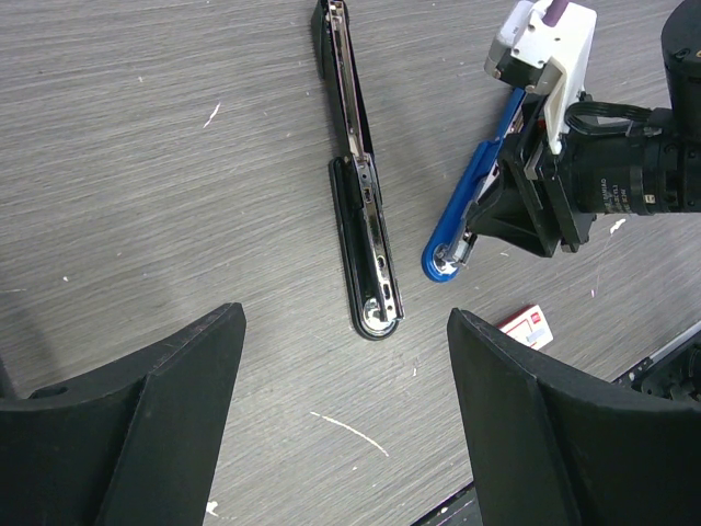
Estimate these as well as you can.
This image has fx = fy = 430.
1. Looking at this photo, would you say the spot at (510, 421) is nearer to the camera than the spot at (607, 171)?
Yes.
2. how far apart the spot at (431, 124) and the spot at (39, 254)
33.8 cm.
3. What distance is the spot at (431, 124) from the camera at?
41.2 cm.
